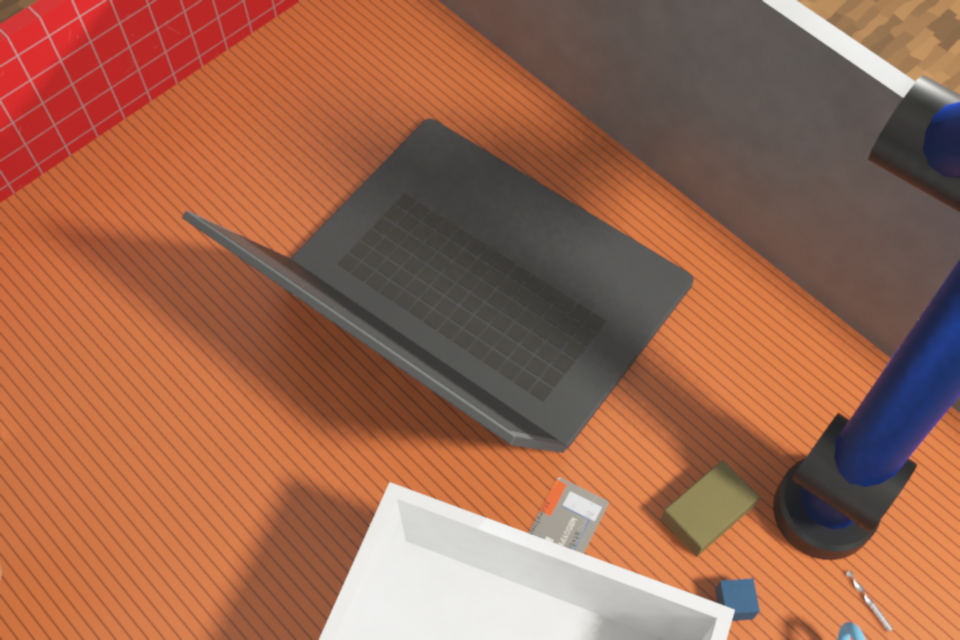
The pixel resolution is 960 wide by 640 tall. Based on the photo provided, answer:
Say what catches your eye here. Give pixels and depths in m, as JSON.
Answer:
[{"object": "card", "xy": [569, 516], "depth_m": 1.084}]

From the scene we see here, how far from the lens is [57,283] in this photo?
1.210 metres

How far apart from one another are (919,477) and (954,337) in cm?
36.4

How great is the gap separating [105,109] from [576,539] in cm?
70.0

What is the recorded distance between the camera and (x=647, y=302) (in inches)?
46.45

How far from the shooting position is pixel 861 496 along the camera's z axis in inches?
37.61

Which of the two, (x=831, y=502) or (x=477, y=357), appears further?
(x=477, y=357)

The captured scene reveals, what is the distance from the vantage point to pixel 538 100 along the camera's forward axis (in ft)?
4.333

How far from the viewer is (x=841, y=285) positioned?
1.145 m

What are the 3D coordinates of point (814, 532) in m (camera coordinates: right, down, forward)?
(0.301, 0.191, 1.039)

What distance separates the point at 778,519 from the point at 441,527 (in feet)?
1.044

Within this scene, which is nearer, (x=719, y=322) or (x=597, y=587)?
(x=597, y=587)

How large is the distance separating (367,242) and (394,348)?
0.278m

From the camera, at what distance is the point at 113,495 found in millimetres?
1098

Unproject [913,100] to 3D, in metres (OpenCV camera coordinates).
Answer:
(0.302, -0.153, 0.805)

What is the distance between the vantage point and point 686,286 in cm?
118.8

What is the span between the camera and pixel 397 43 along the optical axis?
136.3 cm
